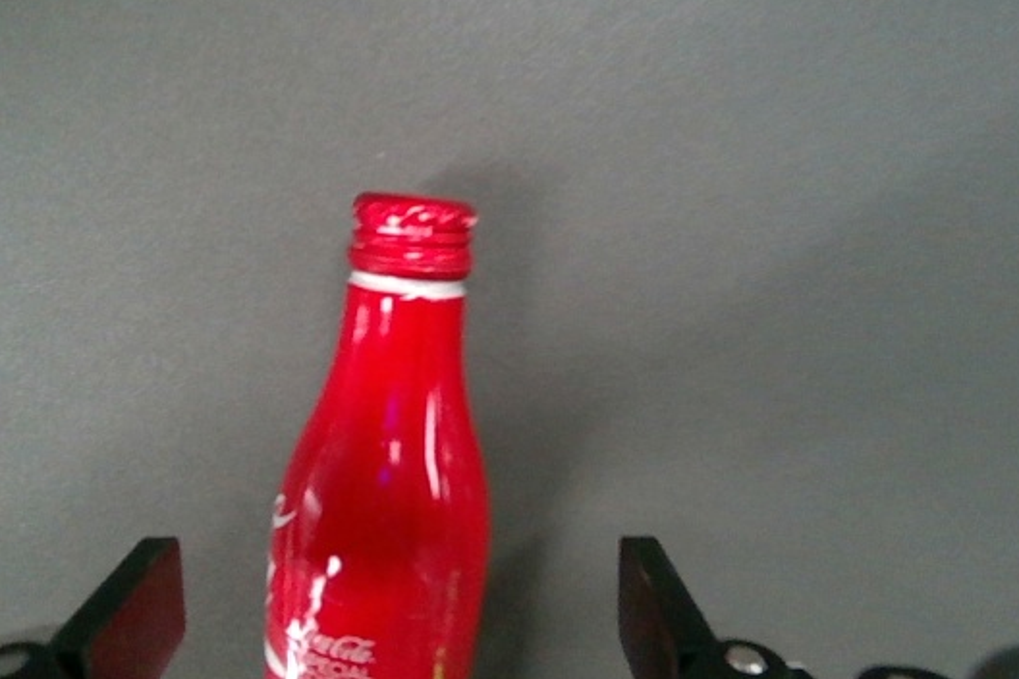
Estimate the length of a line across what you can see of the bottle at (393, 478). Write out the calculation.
Actual span ~ 4.4 cm
Endpoints: (287, 473), (484, 483)
Span in the image = sqrt((484 - 287)**2 + (483 - 473)**2) = 197 px
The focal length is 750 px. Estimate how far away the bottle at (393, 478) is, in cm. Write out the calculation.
Distance = focal length * actual span / span in the image = 750 * 4.4 / 197 = 16.8 cm
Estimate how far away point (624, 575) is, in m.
0.133
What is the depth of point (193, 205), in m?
0.195
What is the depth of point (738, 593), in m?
0.208
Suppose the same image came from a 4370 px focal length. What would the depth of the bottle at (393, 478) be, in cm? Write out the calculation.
Distance = focal length * actual span / span in the image = 4370 * 4.4 / 197 = 97.6 cm
